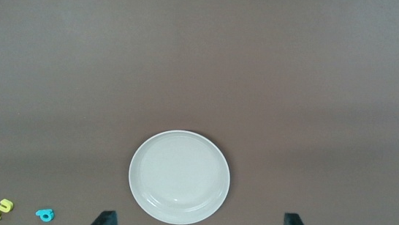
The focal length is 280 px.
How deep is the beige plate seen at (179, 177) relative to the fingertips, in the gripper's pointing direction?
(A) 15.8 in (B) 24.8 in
(A)
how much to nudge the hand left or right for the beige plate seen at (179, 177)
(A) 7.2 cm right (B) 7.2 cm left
(B)
